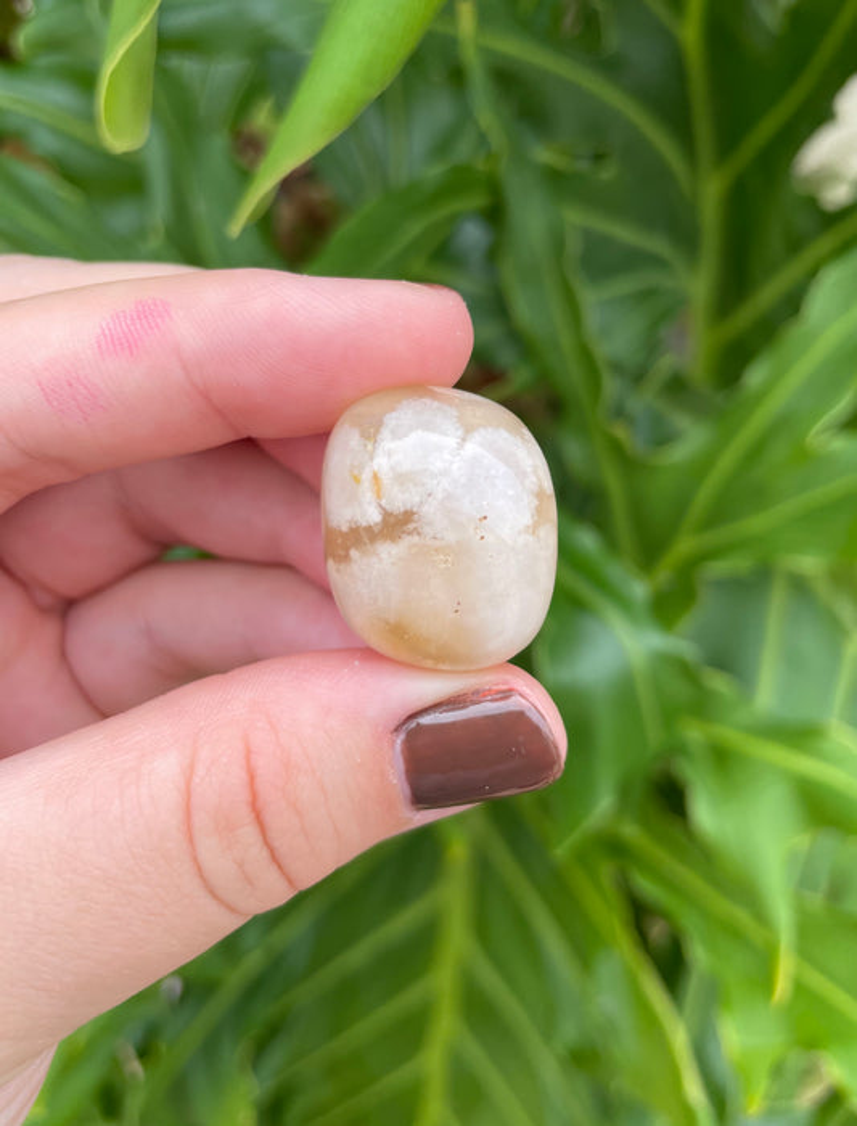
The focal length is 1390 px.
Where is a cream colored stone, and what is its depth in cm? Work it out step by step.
Position in the image: (438, 526)
Edge pixels: (405, 388), (473, 668)
Size in the image = √((473 − 405)² + (668 − 388)²) = 288 px
Real size ≈ 2.6 cm
Depth = focal length × real size ÷ size in the image = 1390 × 2.6 ÷ 288 = 12.5 cm
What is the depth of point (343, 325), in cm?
14.2
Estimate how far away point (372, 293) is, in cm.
14.2
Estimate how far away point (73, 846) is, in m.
0.13
